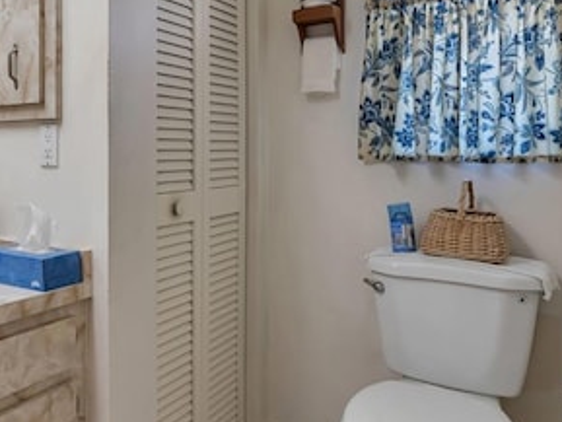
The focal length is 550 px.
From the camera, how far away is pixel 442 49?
194 centimetres

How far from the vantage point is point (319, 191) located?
2195 mm

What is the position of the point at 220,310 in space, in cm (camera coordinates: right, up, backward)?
(-24, -37, -208)

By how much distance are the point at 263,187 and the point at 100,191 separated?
94cm

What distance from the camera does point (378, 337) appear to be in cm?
215

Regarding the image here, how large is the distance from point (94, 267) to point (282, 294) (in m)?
1.02

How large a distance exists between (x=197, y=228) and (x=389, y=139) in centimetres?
73

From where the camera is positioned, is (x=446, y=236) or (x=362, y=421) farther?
(x=446, y=236)

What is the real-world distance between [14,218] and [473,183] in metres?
1.47

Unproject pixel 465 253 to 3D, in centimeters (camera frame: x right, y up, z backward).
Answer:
(53, -12, -185)

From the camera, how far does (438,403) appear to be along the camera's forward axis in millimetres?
1693

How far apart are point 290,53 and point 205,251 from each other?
85 cm

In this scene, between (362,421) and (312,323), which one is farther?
(312,323)

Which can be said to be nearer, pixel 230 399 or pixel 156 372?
pixel 156 372

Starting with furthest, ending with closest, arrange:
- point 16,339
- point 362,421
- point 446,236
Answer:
point 446,236
point 362,421
point 16,339

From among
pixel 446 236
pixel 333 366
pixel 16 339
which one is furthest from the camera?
pixel 333 366

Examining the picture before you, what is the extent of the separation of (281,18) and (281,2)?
0.20ft

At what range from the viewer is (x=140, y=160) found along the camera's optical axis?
1.52 m

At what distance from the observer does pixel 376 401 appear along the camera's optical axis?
1.66 meters

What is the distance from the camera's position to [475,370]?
5.96ft

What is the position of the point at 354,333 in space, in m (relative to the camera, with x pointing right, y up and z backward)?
(0.25, -0.45, -2.19)

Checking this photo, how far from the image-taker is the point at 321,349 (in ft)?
7.38

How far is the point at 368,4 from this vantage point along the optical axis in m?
2.03
